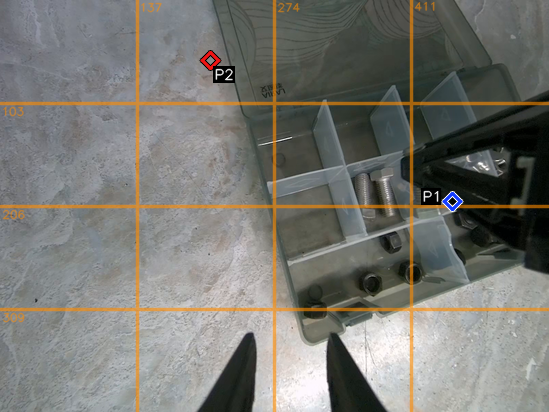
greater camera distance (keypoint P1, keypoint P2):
Keypoint P2
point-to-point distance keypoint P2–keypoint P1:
0.287 m
